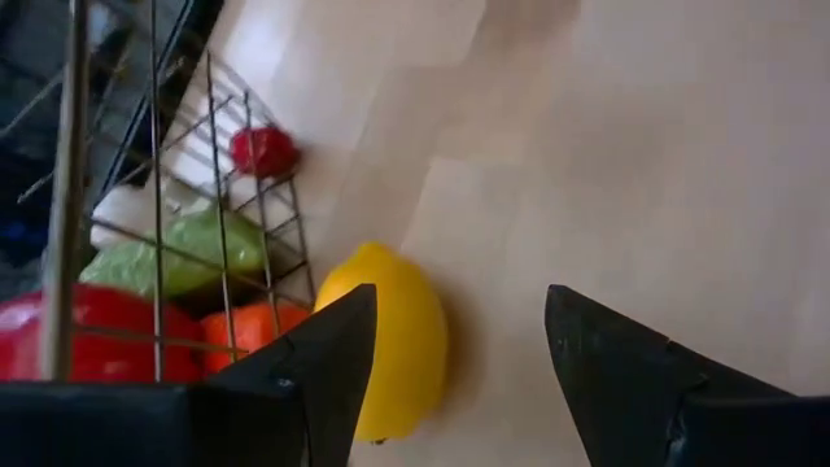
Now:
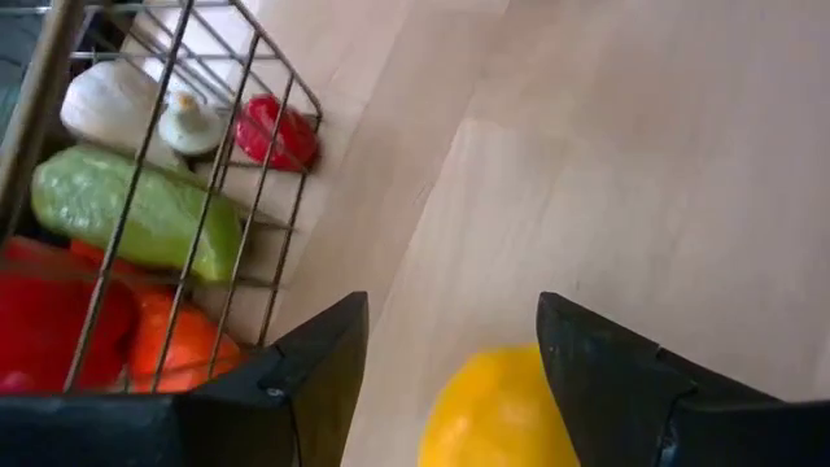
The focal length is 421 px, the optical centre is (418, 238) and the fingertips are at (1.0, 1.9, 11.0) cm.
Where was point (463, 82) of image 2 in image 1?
[433, 128]
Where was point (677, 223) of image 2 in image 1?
[635, 241]
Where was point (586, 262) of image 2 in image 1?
[551, 271]
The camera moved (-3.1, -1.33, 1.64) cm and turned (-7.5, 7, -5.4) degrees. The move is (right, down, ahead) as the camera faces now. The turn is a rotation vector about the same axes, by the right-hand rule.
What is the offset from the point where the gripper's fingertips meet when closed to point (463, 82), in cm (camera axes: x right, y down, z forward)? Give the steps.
Match in image 1: (433, 128)
Lens distortion: small
With the camera's turn undone = (433, 128) rotated by (7.5, -7, 5.4) degrees = (394, 66)
Disparity in x = 394 − 463 = -69 px
Pixels from centre = 394 − 418 = -24 px
Depth = (focal length × move right − pixels from centre × move ahead) / disparity = (421 × (-3.1) − (-24) × 1.64) / (-69) = (-1305.1 − (-39.36)) / (-69) = -1265.74 / (-69) = 18.3 cm
Right of the camera = (x − centre x) × depth / focal length = (463 − 418) × 18.3 / 421 = 2.0 cm
Down from the camera = (y − centre y) × depth / focal length = (82 − 238) × 18.3 / 421 = -6.8 cm
Offset = (right, down, depth) − fingertips = (2.0, -6.8, 18.3) − (1.0, 1.9, 11.0) = (1.0, -8.7, 7.3) cm
If I closed now, would that point be between the fingertips? no
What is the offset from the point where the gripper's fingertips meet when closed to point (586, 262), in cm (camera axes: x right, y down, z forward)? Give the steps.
Match in image 1: (551, 271)
Lens distortion: small
With the camera's turn undone = (551, 271) rotated by (7.5, -7, 5.4) degrees = (495, 225)
Disparity in x = 495 − 586 = -91 px
Pixels from centre = 495 − 418 = 77 px
Depth = (focal length × move right − pixels from centre × move ahead) / disparity = (421 × (-3.1) − 77 × 1.64) / (-91) = (-1305.1 − 126.28) / (-91) = -1431.38 / (-91) = 15.7 cm
Right of the camera = (x − centre x) × depth / focal length = (586 − 418) × 15.7 / 421 = 6.3 cm
Down from the camera = (y − centre y) × depth / focal length = (262 − 238) × 15.7 / 421 = 0.9 cm
Offset = (right, down, depth) − fingertips = (6.3, 0.9, 15.7) − (1.0, 1.9, 11.0) = (5.3, -1.0, 4.7) cm
If I closed now, would that point be between the fingertips? no
